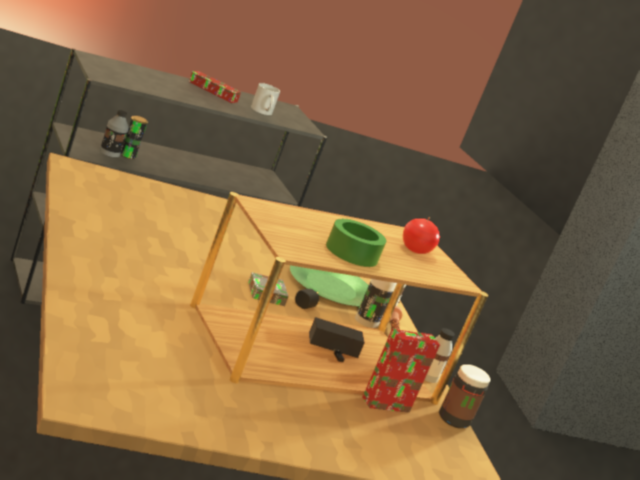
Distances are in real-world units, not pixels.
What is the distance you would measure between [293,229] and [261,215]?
6.8 centimetres

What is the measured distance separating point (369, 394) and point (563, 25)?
527.1cm

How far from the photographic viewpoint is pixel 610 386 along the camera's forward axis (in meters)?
4.153

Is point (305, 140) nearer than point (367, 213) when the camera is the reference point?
No

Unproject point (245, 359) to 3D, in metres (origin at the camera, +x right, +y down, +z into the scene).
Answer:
(-0.137, 0.220, 2.069)

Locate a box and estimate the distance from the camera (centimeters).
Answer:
(400, 370), 216.9 centimeters

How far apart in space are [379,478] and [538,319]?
245.9 centimetres

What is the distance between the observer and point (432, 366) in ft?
7.800

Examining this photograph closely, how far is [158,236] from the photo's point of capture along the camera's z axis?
101.38 inches

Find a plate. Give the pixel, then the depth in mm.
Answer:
(332, 285), 2671 mm

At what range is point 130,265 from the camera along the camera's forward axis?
7.818 ft

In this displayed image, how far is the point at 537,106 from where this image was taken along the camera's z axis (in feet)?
23.263

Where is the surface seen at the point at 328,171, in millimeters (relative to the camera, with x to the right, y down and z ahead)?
(47, -377, 6176)

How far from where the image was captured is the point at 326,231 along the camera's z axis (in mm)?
2223

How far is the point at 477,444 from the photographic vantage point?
221.1 cm

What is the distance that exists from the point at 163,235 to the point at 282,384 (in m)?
0.606

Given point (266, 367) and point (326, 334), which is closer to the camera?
point (266, 367)

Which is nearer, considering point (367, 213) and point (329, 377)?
point (329, 377)

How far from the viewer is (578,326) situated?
404.2 cm
